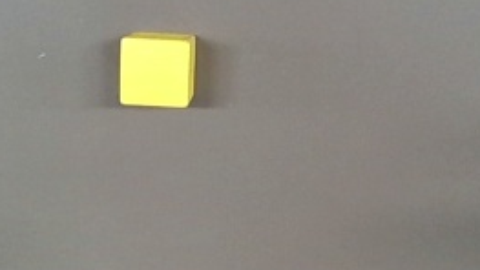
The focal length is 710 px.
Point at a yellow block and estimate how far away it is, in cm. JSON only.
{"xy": [157, 61], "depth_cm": 51.2}
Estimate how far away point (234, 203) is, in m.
0.584
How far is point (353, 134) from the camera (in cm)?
56.9
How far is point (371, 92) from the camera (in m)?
0.561
